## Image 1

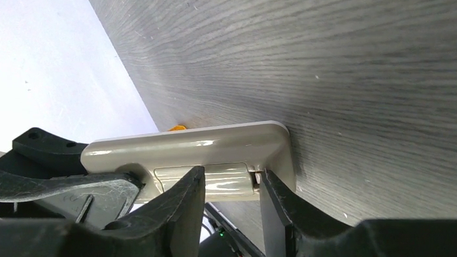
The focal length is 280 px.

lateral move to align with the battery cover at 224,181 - Left 0.5 centimeters.
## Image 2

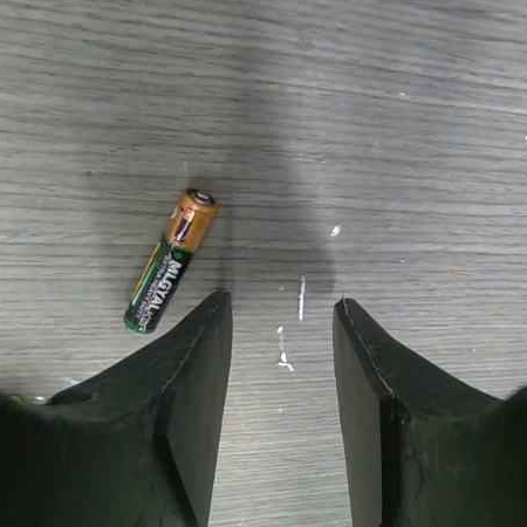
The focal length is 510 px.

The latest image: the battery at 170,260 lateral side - Left.
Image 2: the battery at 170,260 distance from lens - 13.6 centimeters.
